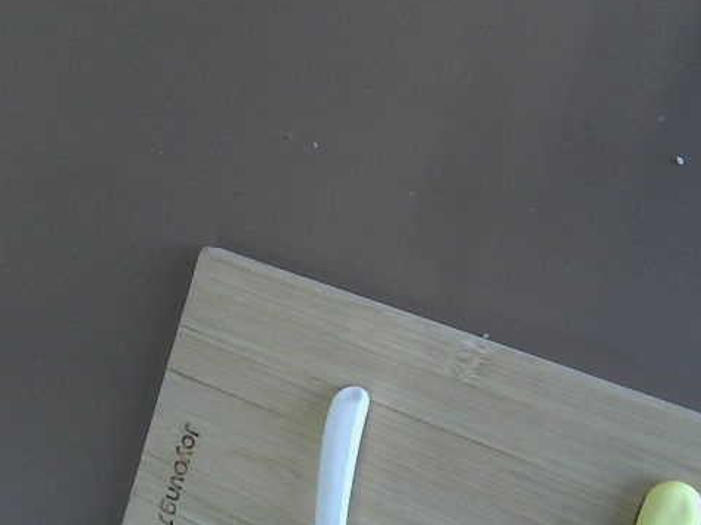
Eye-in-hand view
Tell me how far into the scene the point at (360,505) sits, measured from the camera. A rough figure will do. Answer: 302 mm
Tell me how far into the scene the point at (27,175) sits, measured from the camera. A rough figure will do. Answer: 403 mm
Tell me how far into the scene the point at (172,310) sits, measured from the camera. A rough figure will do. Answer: 364 mm
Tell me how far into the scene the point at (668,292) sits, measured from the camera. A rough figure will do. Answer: 277 mm
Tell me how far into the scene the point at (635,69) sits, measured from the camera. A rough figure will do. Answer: 286 mm
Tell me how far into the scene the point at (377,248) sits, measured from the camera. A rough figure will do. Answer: 324 mm
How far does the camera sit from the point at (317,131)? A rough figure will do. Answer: 339 mm
